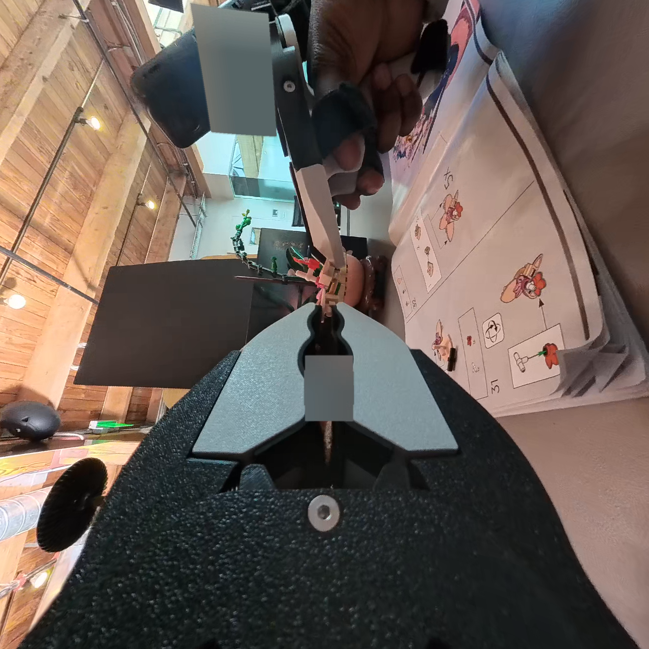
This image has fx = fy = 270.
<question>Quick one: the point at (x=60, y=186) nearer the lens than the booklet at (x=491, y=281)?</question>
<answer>no</answer>
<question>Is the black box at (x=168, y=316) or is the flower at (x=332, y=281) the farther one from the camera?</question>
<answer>the black box</answer>
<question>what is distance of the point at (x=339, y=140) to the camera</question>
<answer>14.6 cm</answer>
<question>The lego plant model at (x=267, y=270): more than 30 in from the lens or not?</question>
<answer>no</answer>
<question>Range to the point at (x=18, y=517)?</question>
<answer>185.6 cm</answer>
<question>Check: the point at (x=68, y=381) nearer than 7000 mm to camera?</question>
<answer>yes</answer>
